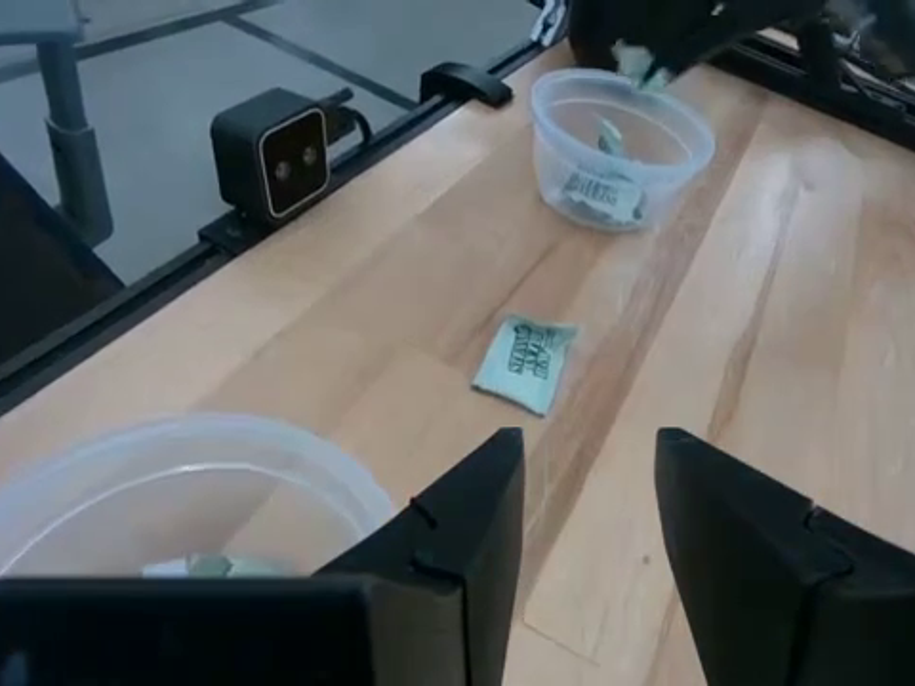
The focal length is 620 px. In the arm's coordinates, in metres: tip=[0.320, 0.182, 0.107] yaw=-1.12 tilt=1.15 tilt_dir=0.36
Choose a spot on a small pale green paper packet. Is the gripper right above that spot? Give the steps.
Small pale green paper packet: pixel (517, 378)
Where the gripper would land: (488, 666)
Offset right in the picture ~ 0.007 m
Offset up in the picture ~ 0.115 m
Picture right, in the arm's axes = (cos(yaw), sin(yaw)) = (cos(-1.12), sin(-1.12)) = (0.436, -0.900)
Picture up, in the arm's axes = (-sin(yaw), cos(yaw)) = (0.900, 0.436)
Move = offset right * picture right + offset up * picture up = 0.007 * (0.436, -0.900) + 0.115 * (0.900, 0.436) = (0.107, 0.044) m
Goal = tip + move = (0.320, 0.182) + (0.107, 0.044) = (0.427, 0.226) m
Length of the move = sqrt(0.107**2 + 0.044**2) = 0.116 m
Lined up (within 0.02 m)? 0.116 >= 0.02, so no
